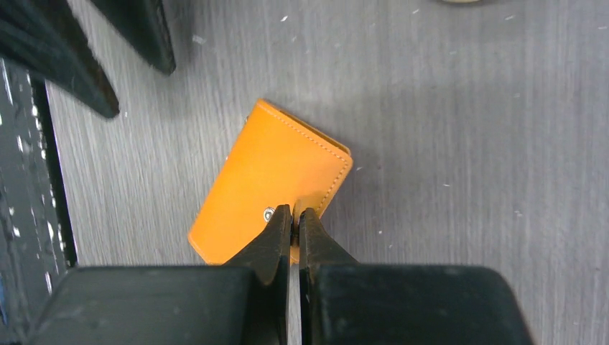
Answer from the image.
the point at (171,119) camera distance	209 millimetres.
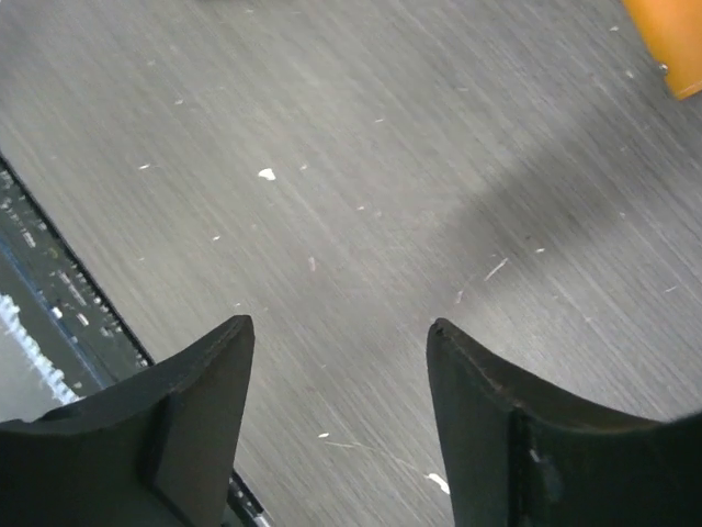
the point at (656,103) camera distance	216 millimetres.
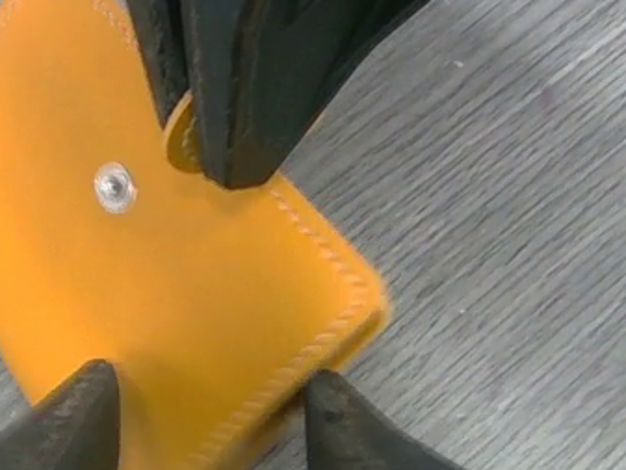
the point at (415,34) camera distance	211 millimetres.
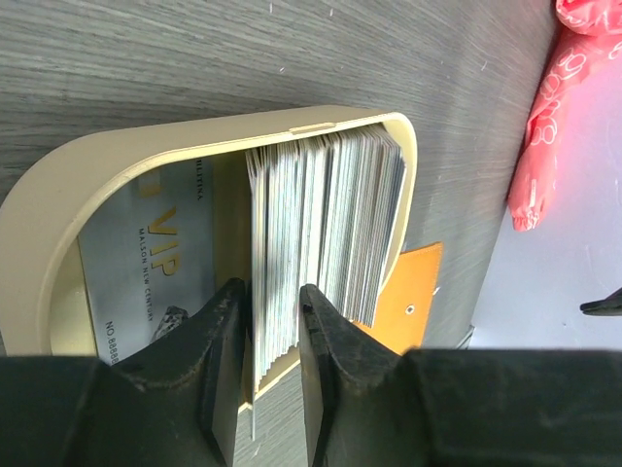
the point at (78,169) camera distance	93 millimetres.
